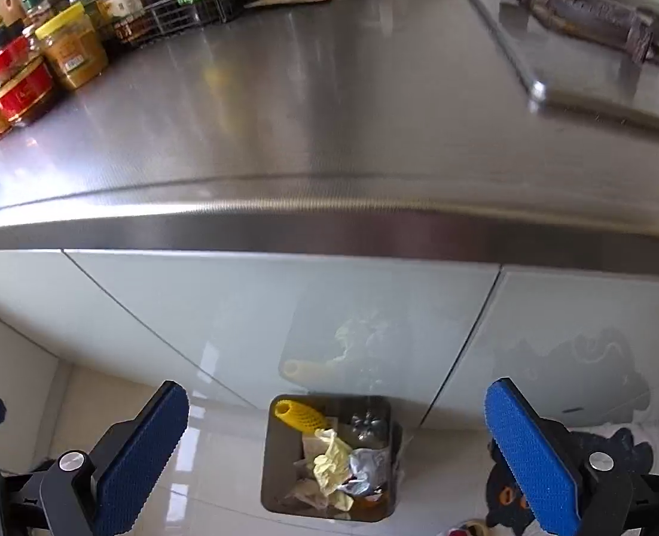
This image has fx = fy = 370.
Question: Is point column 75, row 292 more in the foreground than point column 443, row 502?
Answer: yes

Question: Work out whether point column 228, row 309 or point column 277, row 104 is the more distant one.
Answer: point column 228, row 309

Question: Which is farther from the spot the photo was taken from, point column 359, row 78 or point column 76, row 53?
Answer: point column 76, row 53

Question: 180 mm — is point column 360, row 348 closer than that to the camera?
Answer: no

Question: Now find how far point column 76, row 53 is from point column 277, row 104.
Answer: approximately 343 mm

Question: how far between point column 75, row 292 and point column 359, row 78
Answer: approximately 398 mm

